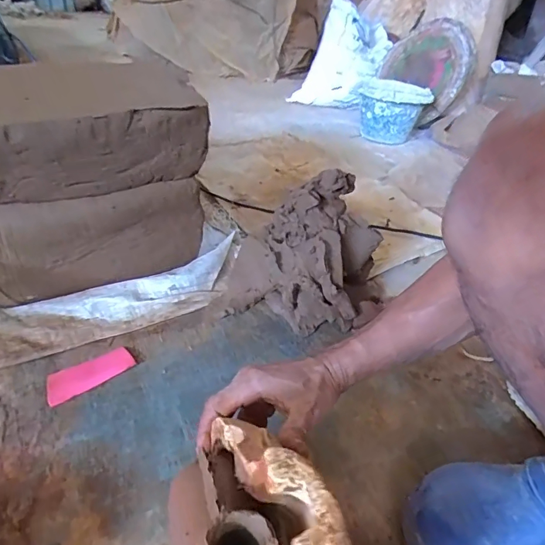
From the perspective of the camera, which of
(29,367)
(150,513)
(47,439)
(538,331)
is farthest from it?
(29,367)

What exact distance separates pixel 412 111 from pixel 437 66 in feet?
0.891

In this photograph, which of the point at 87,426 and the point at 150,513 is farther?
the point at 87,426

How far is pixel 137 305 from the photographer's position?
670 millimetres

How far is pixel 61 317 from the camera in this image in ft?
2.090

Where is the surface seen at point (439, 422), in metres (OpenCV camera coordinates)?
(0.221, 0.198, 0.558)

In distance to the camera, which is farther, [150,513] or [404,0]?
[404,0]

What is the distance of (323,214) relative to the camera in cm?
64.8

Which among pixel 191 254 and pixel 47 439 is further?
pixel 191 254

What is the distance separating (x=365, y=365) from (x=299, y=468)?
0.229 m

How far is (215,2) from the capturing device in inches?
77.20

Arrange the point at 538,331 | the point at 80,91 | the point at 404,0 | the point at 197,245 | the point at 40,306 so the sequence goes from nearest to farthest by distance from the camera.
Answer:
the point at 538,331 < the point at 40,306 < the point at 197,245 < the point at 80,91 < the point at 404,0

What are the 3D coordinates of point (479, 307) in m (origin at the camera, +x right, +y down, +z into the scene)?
(0.131, 0.022, 0.266)

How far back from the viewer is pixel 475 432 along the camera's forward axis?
54.9 centimetres

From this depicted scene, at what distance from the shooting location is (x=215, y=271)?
0.747 m

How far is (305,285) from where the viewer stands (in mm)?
627

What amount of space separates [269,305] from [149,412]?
25.9 centimetres

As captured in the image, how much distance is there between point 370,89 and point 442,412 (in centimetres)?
106.9

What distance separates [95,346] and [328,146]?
3.240ft

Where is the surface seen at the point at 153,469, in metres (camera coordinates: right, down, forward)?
(-0.133, 0.220, 0.477)

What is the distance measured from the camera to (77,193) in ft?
1.950

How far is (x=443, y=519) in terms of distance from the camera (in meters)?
0.414

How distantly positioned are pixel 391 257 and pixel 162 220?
1.485 feet
